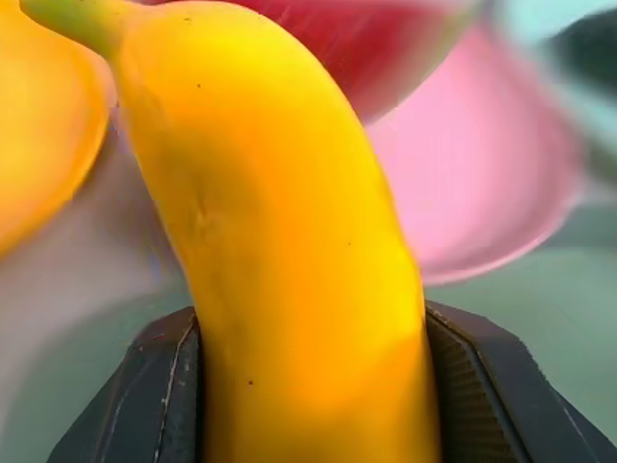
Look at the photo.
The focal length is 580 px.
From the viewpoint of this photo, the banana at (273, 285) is 8.1 centimeters away.
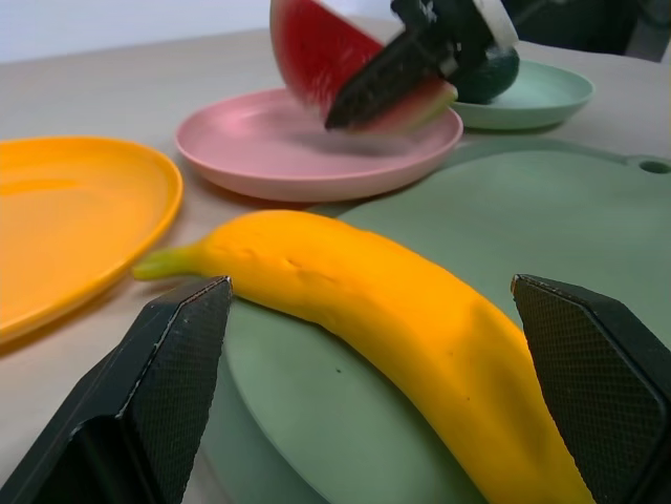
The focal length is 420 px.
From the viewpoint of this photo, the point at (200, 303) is 8.3 centimeters away.
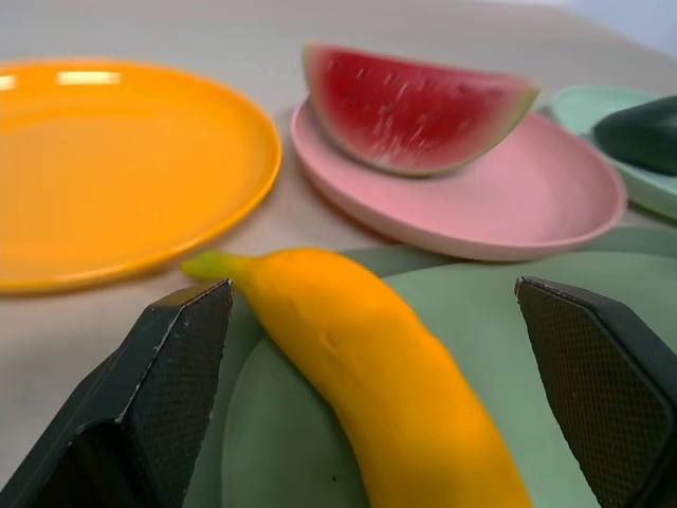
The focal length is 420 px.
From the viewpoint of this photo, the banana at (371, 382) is 12.1 centimeters away.
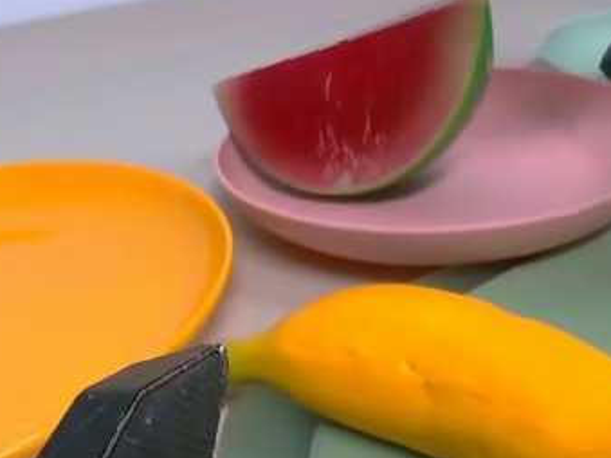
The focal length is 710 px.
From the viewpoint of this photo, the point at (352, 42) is 29.6 centimeters away.
